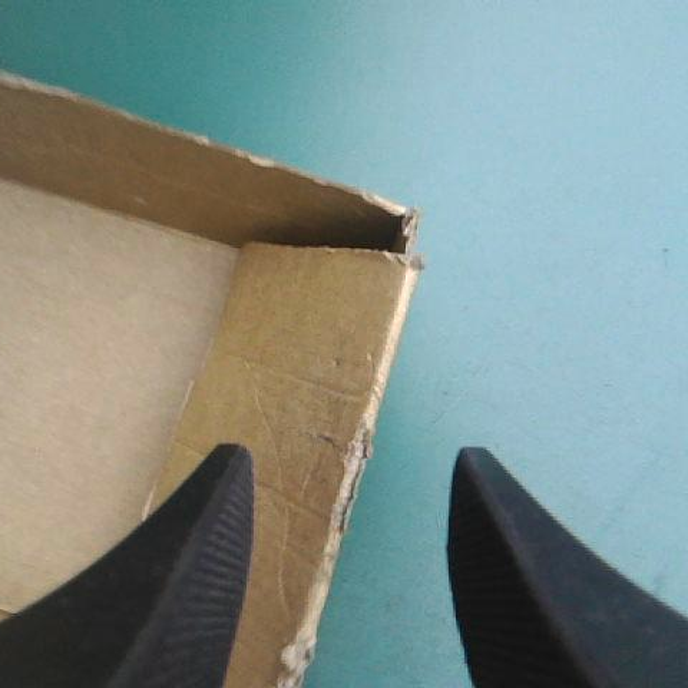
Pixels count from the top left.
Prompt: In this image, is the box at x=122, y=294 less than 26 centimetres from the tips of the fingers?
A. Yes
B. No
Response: A

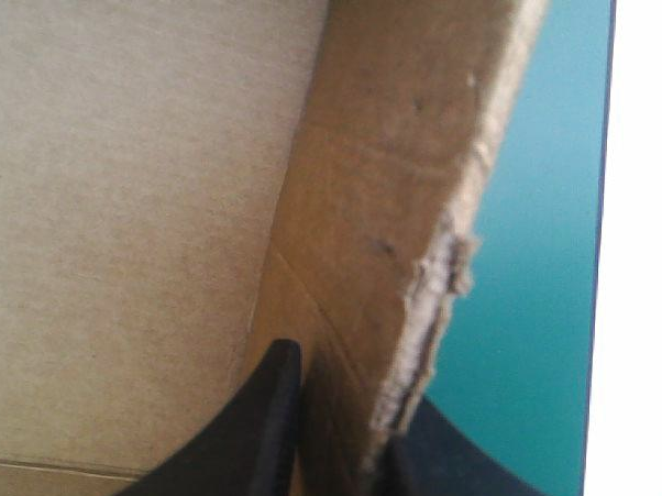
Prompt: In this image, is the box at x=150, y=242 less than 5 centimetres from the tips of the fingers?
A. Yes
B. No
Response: B

